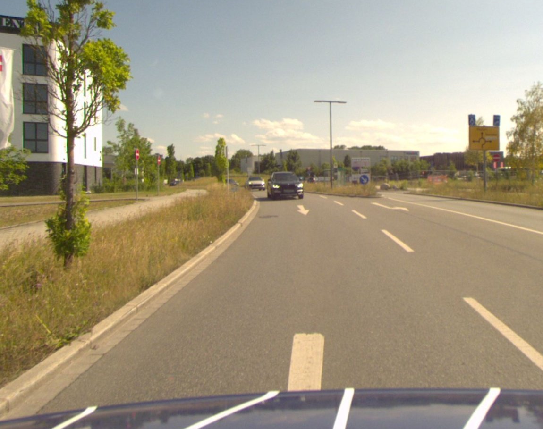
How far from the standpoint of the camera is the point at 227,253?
30.8ft

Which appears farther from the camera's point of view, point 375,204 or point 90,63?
point 375,204

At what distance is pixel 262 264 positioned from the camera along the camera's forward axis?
26.9ft

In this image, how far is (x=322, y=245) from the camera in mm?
9602

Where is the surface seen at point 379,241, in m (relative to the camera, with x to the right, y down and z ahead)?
(2.53, 0.63, 9.61)

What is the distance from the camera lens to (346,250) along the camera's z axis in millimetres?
8910

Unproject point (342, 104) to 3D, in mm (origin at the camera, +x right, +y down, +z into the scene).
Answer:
(5710, -8581, 32416)

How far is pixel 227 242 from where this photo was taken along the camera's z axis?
10479mm

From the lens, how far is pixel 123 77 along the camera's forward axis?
684cm

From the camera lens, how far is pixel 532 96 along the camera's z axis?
2855 centimetres

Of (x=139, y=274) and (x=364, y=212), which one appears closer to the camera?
(x=139, y=274)

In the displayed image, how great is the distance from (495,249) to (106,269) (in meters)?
6.84

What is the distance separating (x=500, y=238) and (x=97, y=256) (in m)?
8.33

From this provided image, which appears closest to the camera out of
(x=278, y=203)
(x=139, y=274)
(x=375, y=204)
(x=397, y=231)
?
(x=139, y=274)

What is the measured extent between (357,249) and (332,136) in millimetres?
24620

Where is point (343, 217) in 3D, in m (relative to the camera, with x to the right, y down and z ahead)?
(2.69, 0.10, 15.14)

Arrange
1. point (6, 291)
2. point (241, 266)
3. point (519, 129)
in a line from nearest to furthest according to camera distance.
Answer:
point (6, 291) → point (241, 266) → point (519, 129)

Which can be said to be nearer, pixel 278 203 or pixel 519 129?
pixel 278 203

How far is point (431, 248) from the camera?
8430 mm

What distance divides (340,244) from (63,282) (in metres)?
5.33

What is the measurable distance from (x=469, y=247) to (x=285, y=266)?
3799 millimetres

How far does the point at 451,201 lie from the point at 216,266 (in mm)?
16252

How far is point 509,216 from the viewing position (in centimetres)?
1384
